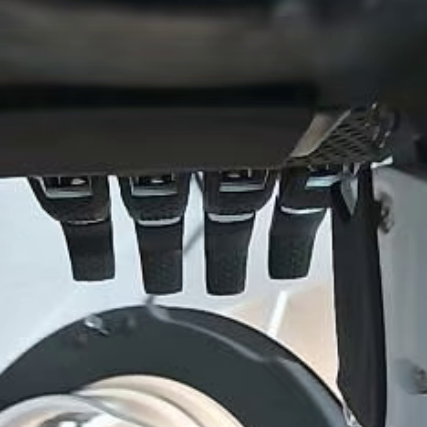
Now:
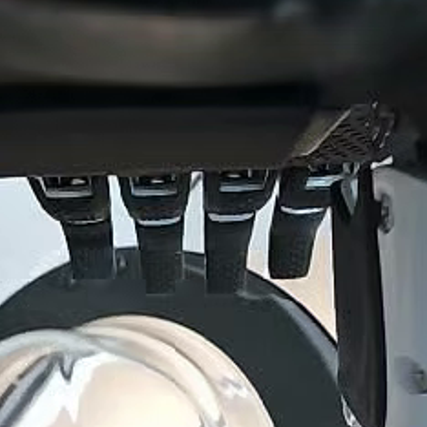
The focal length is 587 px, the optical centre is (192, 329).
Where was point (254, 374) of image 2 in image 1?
out of view
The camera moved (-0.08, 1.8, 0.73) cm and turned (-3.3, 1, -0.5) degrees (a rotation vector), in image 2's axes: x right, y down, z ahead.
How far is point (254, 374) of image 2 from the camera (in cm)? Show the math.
In image 1: out of view, so can't triangulate
Depth by eye: about 36.2 cm
